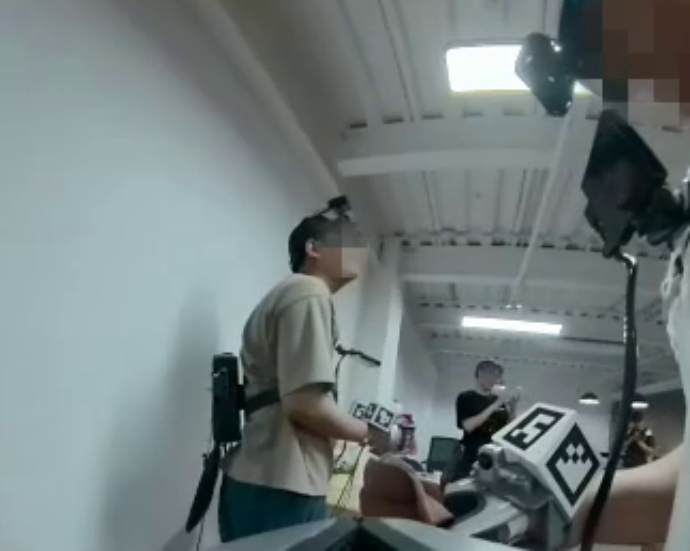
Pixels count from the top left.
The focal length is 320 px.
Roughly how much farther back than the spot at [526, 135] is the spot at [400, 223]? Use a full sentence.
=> Depth-wise, the spot at [400, 223] exceeds the spot at [526, 135] by 139 cm.
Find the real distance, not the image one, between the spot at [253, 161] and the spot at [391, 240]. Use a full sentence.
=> In the real scene, the spot at [253, 161] and the spot at [391, 240] are separated by 192 cm, point to point.
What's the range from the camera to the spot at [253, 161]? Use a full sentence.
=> Measured from the camera, the spot at [253, 161] is 168 cm away.
